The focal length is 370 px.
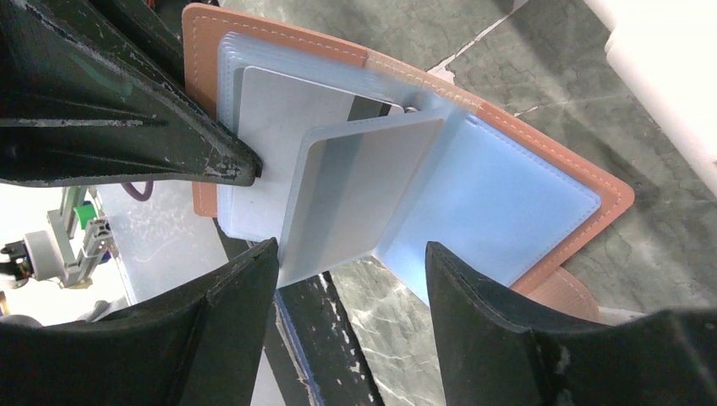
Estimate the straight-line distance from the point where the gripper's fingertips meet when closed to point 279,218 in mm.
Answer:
36

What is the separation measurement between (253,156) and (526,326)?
4.25 inches

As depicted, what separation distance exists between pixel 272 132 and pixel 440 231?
80 millimetres

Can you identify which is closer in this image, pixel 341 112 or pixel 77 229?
pixel 341 112

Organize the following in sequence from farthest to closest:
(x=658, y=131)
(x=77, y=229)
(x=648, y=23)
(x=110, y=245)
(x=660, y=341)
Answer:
(x=77, y=229)
(x=110, y=245)
(x=658, y=131)
(x=648, y=23)
(x=660, y=341)

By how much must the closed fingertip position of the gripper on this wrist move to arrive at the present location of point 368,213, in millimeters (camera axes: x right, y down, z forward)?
(7, -14, 2)

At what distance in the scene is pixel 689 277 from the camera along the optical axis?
0.120 metres

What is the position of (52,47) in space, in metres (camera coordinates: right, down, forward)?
(-0.089, -0.044, 0.103)

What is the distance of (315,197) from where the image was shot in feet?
0.407

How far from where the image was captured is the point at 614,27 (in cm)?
7.8

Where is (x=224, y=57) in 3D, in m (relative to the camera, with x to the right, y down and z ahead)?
(-0.045, -0.046, 0.116)

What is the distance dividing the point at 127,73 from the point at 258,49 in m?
0.039

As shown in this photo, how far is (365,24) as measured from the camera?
186mm

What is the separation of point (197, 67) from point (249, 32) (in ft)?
0.069

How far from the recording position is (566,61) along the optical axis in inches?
5.14

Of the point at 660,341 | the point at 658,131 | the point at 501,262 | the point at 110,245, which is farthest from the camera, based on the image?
the point at 110,245

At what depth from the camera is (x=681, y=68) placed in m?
0.068

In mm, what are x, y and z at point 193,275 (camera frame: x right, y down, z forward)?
(-189, 81, 401)

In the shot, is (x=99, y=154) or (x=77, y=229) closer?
(x=99, y=154)

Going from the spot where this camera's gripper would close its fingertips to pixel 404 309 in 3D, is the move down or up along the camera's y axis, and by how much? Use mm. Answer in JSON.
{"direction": "down", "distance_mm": 42}

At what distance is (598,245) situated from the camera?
5.34 inches

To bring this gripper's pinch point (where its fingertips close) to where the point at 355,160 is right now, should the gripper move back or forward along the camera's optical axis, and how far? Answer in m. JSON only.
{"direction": "back", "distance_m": 0.030}

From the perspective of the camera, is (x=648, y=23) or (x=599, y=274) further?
(x=599, y=274)

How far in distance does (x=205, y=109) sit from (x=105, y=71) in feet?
0.096

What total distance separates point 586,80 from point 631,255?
2.52 inches

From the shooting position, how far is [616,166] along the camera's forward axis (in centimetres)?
12.7

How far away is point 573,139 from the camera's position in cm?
13.4
